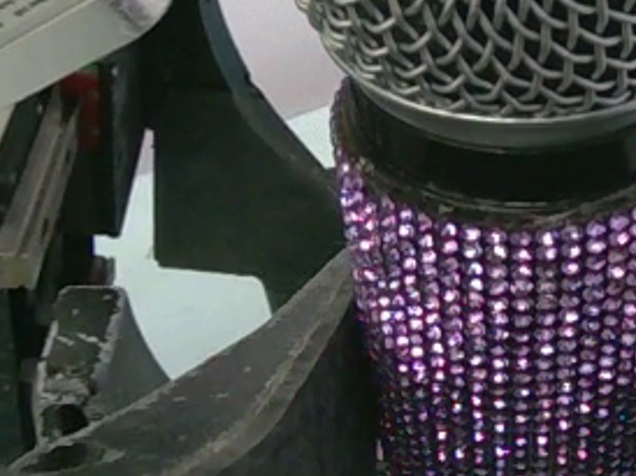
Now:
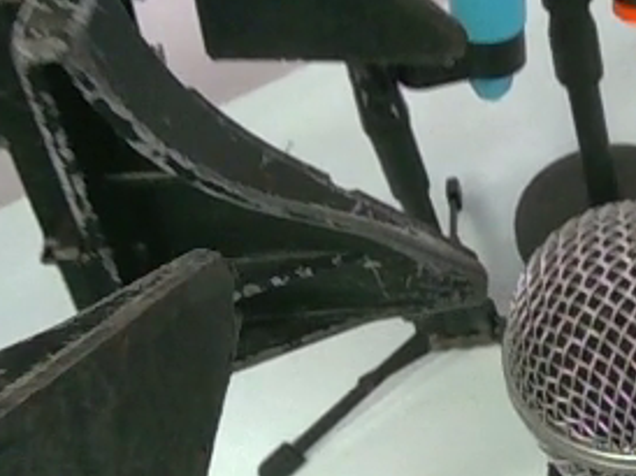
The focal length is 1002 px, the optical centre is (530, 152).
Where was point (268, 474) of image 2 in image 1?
out of view
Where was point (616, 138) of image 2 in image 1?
hidden
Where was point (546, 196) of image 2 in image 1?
hidden
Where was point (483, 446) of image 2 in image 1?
out of view
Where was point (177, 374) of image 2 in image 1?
on the gripper
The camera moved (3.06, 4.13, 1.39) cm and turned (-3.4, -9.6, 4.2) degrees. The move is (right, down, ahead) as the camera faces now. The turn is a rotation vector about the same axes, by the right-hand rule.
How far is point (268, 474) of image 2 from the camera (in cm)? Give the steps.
In image 1: out of view, so can't triangulate
Estimated depth ≈ 49.2 cm
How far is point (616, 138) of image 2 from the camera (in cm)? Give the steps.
In image 1: hidden, so can't triangulate
Estimated depth ≈ 64.4 cm
